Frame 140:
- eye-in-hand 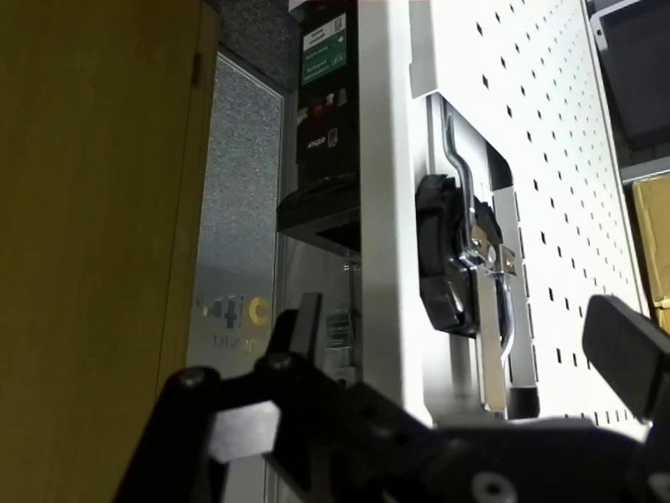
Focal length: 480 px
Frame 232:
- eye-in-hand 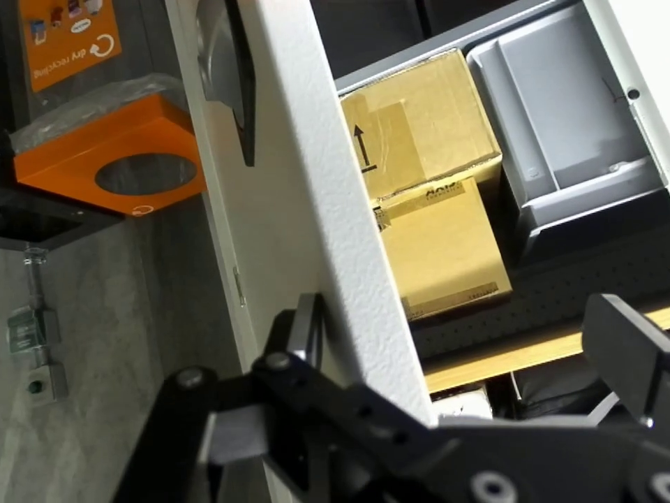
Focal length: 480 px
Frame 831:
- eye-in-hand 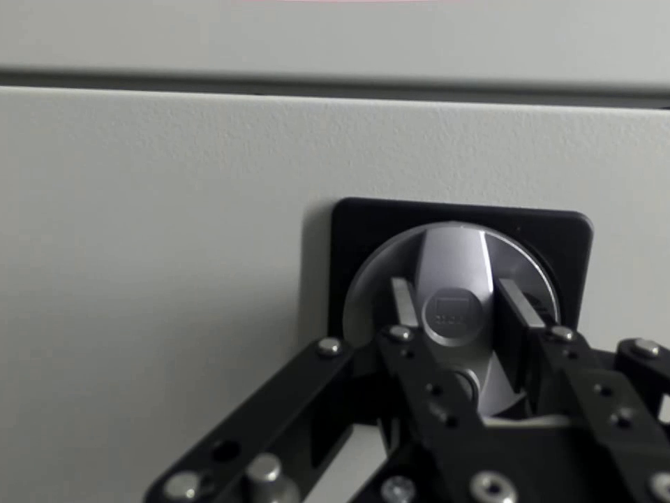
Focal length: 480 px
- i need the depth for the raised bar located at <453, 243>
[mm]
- Around 165 mm
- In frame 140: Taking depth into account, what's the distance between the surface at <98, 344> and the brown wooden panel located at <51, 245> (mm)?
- Around 203 mm
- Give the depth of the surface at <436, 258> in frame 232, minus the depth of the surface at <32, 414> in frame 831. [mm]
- 537 mm
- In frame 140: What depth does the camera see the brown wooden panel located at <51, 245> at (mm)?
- Around 913 mm
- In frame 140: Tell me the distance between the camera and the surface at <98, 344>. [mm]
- Around 941 mm
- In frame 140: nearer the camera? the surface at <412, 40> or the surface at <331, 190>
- The surface at <412, 40>
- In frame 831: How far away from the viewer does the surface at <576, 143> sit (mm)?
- Around 162 mm
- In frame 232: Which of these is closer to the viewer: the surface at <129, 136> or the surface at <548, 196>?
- The surface at <548, 196>
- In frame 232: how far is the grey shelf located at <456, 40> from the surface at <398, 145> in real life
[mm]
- Around 189 mm
